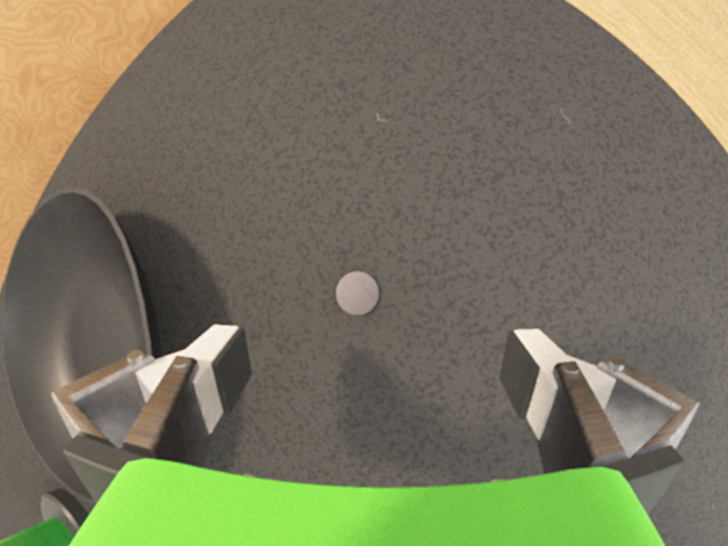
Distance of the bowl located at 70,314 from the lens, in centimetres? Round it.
The bowl located at 70,314 sits about 19 cm away.

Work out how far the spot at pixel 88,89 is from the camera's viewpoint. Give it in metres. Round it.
I'd estimate 0.36 m.

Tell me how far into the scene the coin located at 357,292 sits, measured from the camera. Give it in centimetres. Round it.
Somewhere near 15 cm.

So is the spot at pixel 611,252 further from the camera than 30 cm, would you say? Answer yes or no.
No.

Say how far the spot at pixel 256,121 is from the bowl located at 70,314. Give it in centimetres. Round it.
~19 cm

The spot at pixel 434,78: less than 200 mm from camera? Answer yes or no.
Yes.

